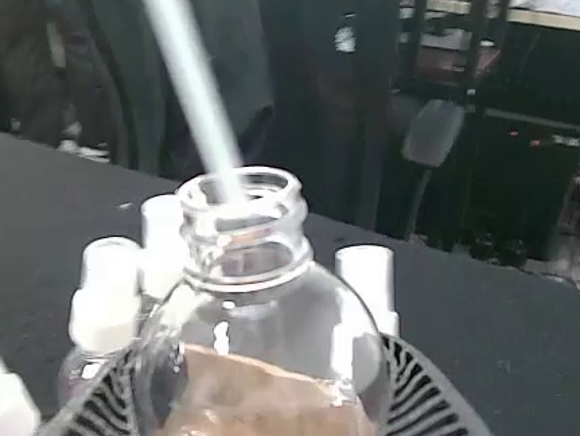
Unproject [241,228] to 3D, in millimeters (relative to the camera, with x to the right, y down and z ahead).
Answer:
(-8, 2, 101)

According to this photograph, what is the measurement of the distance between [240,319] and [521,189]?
5.210ft

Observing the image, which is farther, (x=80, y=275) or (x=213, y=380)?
(x=80, y=275)

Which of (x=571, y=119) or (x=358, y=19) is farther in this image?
(x=571, y=119)

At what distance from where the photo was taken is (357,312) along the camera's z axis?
11.4cm

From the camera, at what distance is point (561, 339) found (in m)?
0.385

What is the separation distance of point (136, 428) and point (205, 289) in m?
0.026

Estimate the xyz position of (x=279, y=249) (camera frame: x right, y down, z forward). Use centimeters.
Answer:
(-0.2, 0.5, 10.4)

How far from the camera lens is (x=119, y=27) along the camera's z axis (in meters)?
0.746

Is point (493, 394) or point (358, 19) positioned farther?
point (358, 19)

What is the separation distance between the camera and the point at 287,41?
2.189 feet

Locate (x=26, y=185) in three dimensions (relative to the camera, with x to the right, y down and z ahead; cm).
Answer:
(-23.0, -2.9, 53.8)

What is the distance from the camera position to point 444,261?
1.476 ft

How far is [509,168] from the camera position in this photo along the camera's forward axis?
156.3cm

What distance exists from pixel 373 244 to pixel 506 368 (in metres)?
0.142

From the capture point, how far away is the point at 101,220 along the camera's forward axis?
1.617ft

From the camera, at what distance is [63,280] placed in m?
0.428

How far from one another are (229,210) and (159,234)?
0.515ft

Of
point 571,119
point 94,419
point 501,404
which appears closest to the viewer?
point 94,419

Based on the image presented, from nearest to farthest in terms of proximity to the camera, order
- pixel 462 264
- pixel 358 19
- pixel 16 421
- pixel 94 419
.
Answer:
pixel 94 419, pixel 16 421, pixel 462 264, pixel 358 19

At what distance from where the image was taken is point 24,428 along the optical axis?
0.191 m

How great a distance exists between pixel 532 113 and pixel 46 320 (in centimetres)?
145.3
